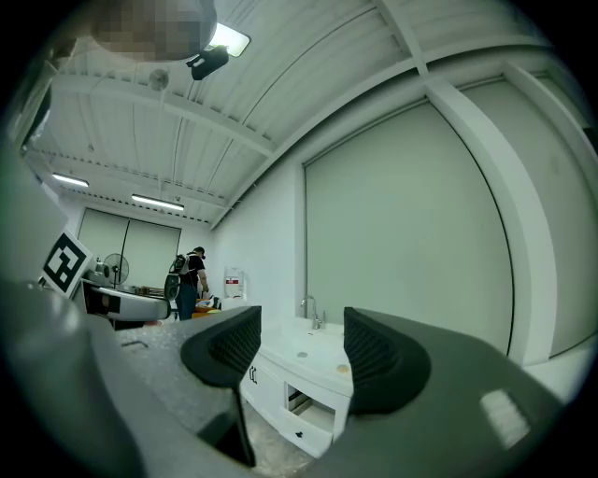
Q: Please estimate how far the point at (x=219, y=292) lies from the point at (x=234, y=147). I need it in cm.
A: 298.5
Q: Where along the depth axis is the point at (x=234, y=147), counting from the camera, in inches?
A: 65.9
